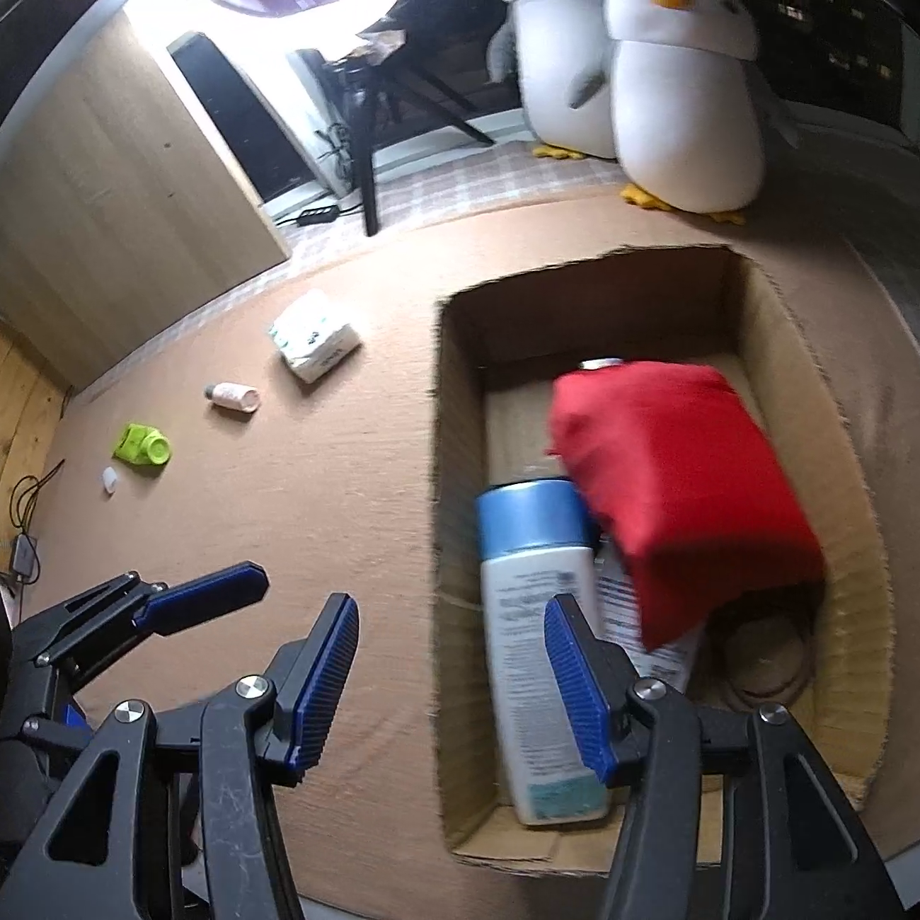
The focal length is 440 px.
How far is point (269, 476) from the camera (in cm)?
29.8
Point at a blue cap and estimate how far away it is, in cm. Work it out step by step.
Position in the image: (543, 512)
Endpoints: (527, 482), (537, 548)
Size in pixels = sqrt((537 - 527)**2 + (548 - 482)**2) = 67 px
Real size ~ 2.8 cm
Depth = focal length * real size / size in pixels = 440 * 2.8 / 67 = 18.4 cm
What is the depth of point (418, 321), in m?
0.300
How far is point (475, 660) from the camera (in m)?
0.174
